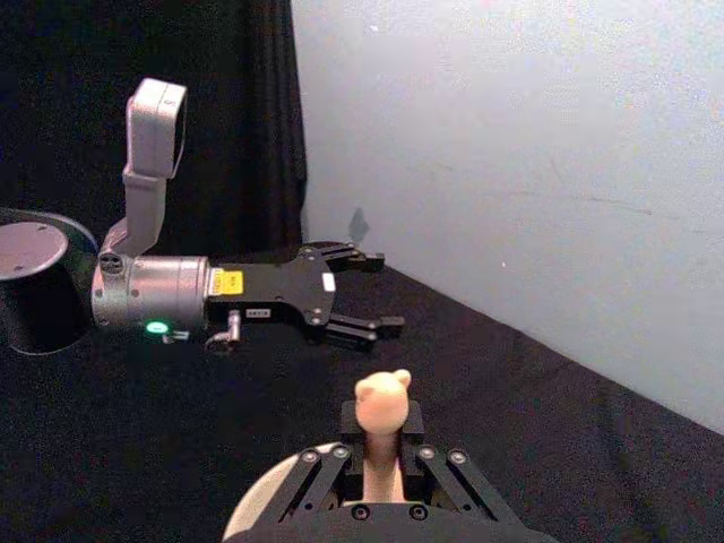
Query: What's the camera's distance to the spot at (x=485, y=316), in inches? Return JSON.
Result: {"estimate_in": 23.5}
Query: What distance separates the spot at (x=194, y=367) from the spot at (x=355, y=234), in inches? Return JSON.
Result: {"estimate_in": 17.9}
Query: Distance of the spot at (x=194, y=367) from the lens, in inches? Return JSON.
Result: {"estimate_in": 18.4}
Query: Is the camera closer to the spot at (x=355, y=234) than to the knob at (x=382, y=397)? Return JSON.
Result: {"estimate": false}
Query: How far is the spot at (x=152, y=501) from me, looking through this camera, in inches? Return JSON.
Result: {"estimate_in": 12.2}
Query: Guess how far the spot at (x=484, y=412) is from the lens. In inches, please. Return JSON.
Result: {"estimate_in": 16.2}
